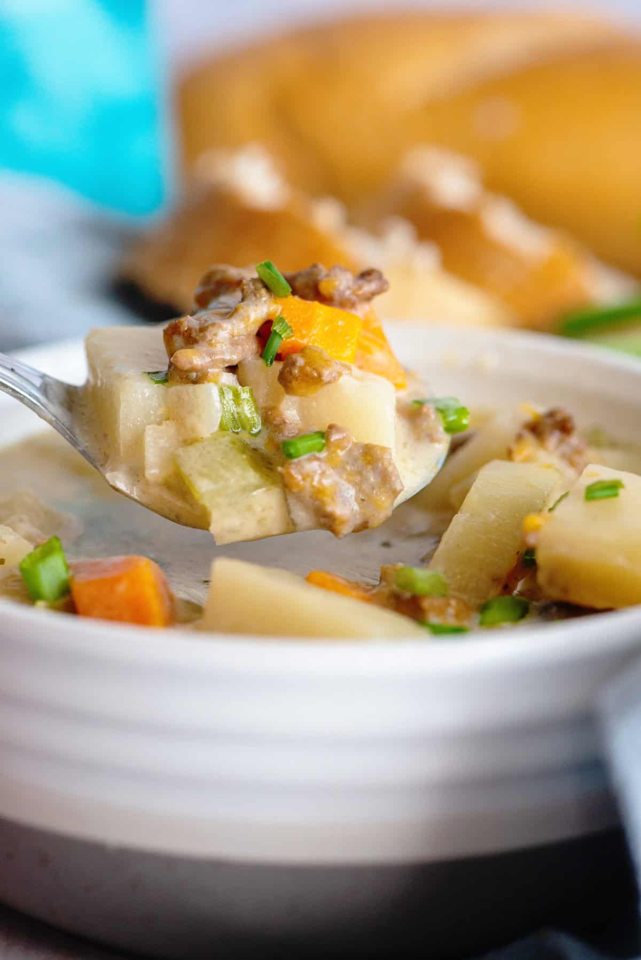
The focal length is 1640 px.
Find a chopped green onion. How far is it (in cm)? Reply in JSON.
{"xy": [46, 571], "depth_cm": 22.8}
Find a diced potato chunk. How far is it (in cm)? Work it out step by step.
Location: (291, 607)
Edges: (210, 591), (428, 636)
Span in the image = √((428 − 210)² + (636 − 591)²) = 223 px
True span ≈ 2.9 cm
Distance = focal length × true span / span in the image = 1640 × 2.9 / 223 = 21.3 cm
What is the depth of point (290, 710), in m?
0.198
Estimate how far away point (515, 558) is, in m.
0.243
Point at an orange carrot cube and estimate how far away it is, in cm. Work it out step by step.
Location: (122, 590)
Edges: (71, 578), (173, 603)
Span in the image = √((173 − 71)² + (603 − 578)²) = 105 px
True span ≈ 1.4 cm
Distance = focal length × true span / span in the image = 1640 × 1.4 / 105 = 21.9 cm
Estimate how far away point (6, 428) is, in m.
0.308
